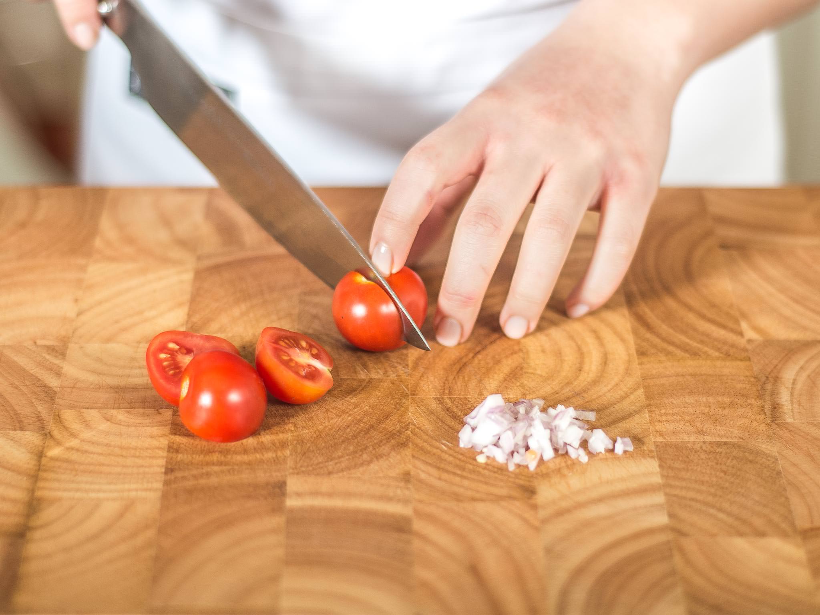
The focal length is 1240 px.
Looking at point (488, 9) and the halved tomato at (178, 358), the one further back is point (488, 9).
Seen from the camera, the cherry tomato at (377, 309) lies at a depth of 42 centimetres.
The image puts the pile of chopped onion at (532, 433) at a depth of 41 centimetres.
The range from the camera to point (808, 434) is 42 centimetres.
The z-distance from the camera to point (608, 190) is 44 centimetres.
The camera depth at point (312, 469) is 40 centimetres.
Going straight from point (808, 434) to the cherry tomato at (377, 309) covers 15 centimetres.
